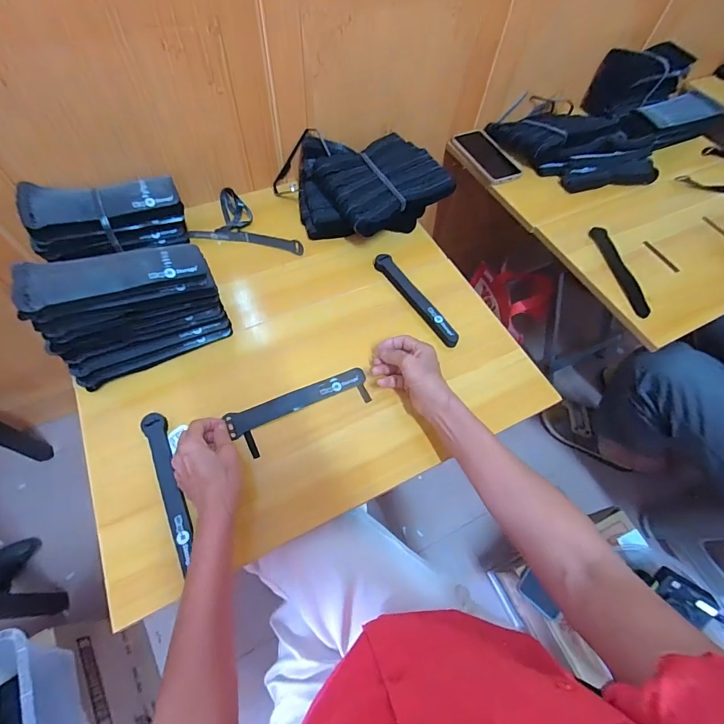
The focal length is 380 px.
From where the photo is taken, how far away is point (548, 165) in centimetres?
78.7

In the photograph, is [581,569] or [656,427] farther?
[656,427]

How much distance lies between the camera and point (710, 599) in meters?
0.61

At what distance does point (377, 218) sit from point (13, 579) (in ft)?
3.46

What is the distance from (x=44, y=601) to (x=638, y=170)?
1.54 metres

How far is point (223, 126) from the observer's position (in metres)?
0.62

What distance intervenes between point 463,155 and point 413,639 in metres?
0.85

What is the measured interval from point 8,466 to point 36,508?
0.13 metres

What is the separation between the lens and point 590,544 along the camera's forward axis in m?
0.34

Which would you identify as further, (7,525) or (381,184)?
(7,525)

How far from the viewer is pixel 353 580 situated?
0.44 m

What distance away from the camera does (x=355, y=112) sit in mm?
704

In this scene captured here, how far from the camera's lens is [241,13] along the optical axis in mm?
516

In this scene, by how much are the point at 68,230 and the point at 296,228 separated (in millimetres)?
334

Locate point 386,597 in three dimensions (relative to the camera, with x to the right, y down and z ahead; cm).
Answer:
(2.9, 27.1, 44.0)

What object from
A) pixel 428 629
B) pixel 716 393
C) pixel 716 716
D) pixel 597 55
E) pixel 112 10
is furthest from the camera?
pixel 597 55

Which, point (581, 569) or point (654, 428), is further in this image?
point (654, 428)

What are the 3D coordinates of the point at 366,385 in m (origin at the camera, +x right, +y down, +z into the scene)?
(0.007, 0.033, 0.540)

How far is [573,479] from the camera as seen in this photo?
92.8 centimetres

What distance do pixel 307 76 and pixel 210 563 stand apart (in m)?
0.70

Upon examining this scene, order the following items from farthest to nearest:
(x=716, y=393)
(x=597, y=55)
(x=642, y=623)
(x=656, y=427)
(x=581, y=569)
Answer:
1. (x=597, y=55)
2. (x=656, y=427)
3. (x=716, y=393)
4. (x=581, y=569)
5. (x=642, y=623)

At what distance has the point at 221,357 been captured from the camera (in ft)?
1.79

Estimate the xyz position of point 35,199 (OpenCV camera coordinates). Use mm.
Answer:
(-447, -223, 525)
